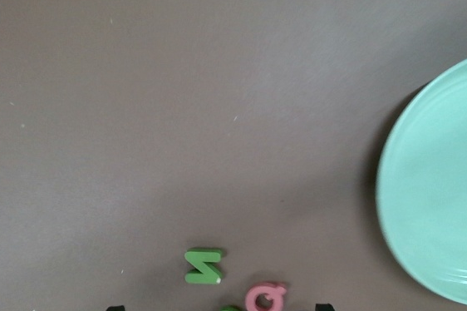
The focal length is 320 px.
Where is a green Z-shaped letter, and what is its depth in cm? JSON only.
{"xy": [205, 273], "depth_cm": 28.5}
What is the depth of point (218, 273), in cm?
28.7
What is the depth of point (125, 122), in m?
0.276
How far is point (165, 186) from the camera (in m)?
0.282
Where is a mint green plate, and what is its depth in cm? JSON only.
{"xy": [442, 175], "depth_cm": 26.2}
